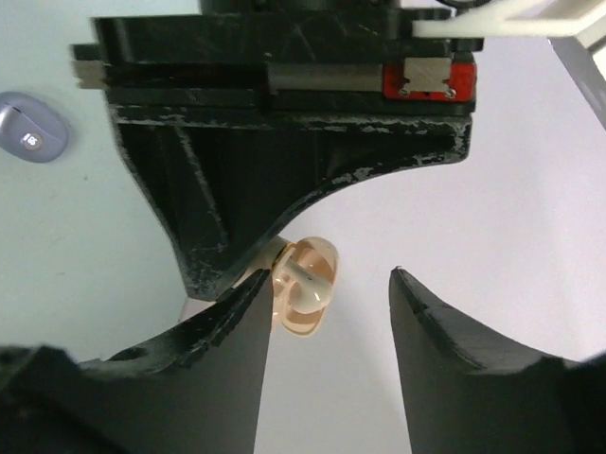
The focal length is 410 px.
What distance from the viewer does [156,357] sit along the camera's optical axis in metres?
0.07

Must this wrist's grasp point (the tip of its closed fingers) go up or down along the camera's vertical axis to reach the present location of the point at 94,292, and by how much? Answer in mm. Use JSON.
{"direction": "down", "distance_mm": 59}

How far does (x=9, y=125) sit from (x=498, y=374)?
1.276 ft

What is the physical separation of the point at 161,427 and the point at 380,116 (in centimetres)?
7.2

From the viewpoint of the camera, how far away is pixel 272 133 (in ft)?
0.38

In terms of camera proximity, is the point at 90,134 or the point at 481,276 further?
the point at 481,276

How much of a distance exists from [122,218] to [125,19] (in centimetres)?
43.1

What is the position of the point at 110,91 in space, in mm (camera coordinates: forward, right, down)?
(108, -49, -35)

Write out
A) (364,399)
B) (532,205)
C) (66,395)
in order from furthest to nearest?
(364,399) → (532,205) → (66,395)

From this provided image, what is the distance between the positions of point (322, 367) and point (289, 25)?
0.58 metres

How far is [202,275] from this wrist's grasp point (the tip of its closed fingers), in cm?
4.8

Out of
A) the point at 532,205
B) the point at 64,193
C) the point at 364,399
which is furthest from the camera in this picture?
the point at 364,399

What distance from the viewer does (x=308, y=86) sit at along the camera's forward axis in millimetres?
95

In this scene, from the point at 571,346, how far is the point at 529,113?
322mm

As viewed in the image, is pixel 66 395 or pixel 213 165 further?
pixel 213 165

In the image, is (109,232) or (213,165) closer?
(213,165)

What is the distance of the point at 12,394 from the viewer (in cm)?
3.4

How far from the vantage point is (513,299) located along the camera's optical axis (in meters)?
0.53

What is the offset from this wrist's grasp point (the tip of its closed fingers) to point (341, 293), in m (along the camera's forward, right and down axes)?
(0.461, 0.048, 0.082)

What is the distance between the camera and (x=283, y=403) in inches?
24.51

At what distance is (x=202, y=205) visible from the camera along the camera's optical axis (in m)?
0.14

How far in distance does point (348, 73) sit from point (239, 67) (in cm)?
2.8

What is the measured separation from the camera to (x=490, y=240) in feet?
1.79

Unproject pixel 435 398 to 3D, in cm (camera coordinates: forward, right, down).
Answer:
(8.0, 2.7, 3.5)

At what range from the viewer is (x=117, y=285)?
52.2 cm

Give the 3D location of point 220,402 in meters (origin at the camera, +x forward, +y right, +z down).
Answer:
(0.079, -0.016, 0.034)

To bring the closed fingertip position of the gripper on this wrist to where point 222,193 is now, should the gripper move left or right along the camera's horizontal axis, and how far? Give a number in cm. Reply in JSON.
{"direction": "left", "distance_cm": 3.6}
